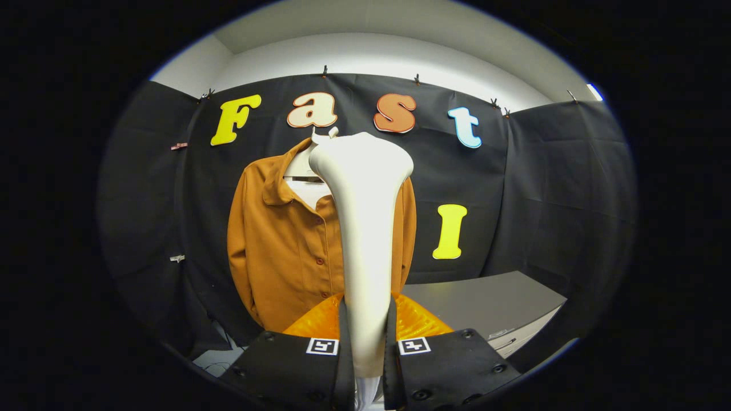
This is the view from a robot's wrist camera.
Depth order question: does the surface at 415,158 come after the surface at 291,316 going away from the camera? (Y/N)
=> Y
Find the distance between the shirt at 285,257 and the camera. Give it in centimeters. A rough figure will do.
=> Depth: 36 centimeters.
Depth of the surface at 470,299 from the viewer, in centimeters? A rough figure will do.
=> I'd say 40 centimeters.
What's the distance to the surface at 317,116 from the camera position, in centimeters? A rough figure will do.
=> Maybe 71 centimeters.
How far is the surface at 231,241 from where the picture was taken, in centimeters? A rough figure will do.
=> Estimated at 34 centimeters.
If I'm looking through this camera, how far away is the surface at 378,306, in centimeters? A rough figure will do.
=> Depth: 11 centimeters.
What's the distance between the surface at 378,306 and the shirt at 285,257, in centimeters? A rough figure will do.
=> I get 31 centimeters.
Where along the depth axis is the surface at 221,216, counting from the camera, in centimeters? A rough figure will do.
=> I'd say 67 centimeters.
